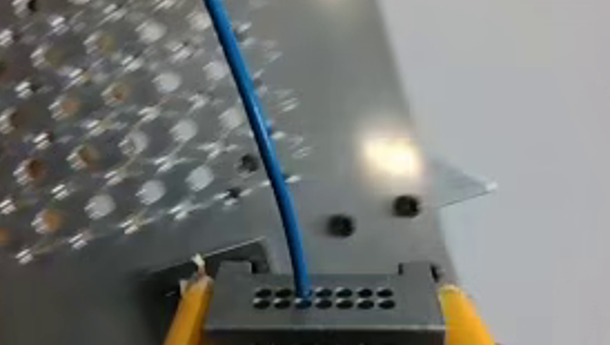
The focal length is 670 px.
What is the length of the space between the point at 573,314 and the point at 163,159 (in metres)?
0.214

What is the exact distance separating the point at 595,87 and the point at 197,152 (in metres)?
0.194

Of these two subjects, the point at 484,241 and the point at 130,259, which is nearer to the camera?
the point at 130,259

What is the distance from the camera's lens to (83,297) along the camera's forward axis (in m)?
0.259

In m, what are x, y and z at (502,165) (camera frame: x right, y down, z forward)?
(0.094, -0.003, 0.318)

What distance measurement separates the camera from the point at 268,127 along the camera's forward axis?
0.889 feet

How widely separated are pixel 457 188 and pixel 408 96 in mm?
48

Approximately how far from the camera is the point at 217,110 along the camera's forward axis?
26.8 centimetres

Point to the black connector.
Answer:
[323, 314]

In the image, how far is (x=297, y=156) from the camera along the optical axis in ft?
0.895

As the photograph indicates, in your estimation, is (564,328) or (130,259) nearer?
(130,259)

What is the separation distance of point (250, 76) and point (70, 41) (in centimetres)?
6.9

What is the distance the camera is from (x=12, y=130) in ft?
0.839

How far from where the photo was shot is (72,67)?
259 mm

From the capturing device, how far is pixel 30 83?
0.258 metres

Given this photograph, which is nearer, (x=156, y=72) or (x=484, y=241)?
(x=156, y=72)

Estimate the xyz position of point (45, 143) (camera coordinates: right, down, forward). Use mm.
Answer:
(-98, -11, 258)

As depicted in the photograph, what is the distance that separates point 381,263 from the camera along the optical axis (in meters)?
0.279
